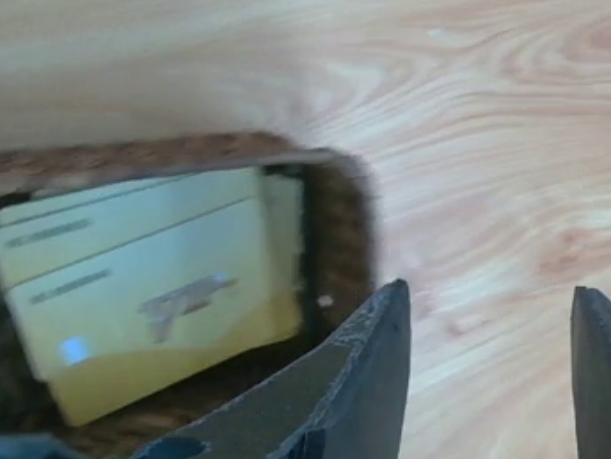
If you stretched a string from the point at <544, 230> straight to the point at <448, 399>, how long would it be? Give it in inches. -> Around 3.8 inches.
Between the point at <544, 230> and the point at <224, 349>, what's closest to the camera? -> The point at <224, 349>.
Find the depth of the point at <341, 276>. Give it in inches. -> Around 11.6 inches.
